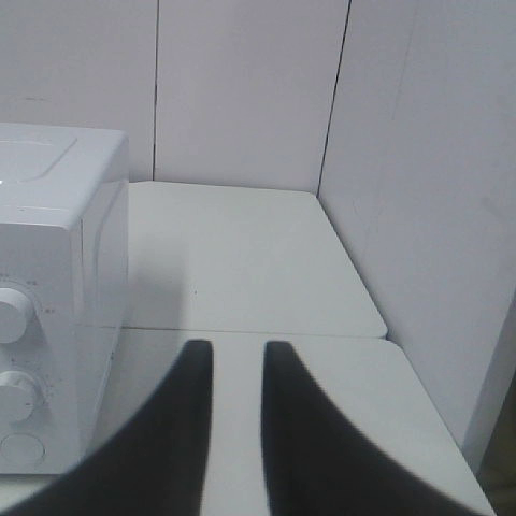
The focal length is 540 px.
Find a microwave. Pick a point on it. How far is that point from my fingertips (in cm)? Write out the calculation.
Where the fingertips would meet: at (242, 378), depth ~ 12.0 cm
Microwave: at (5, 324), depth ~ 38.0 cm
Forward = object depth - fingertip depth = 38.0 - 12.0 = 26.0 cm
Right of the fingertips ~ -16.5 cm
Down from the fingertips ~ 2.9 cm
Straight-line distance = sqrt(forward**2 + right**2 + down**2) = sqrt(26.0**2 + (-16.5)**2 + 2.9**2) = 30.9 cm
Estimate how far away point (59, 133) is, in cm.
58.0
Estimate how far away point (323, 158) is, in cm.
113.2
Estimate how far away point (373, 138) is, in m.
0.846
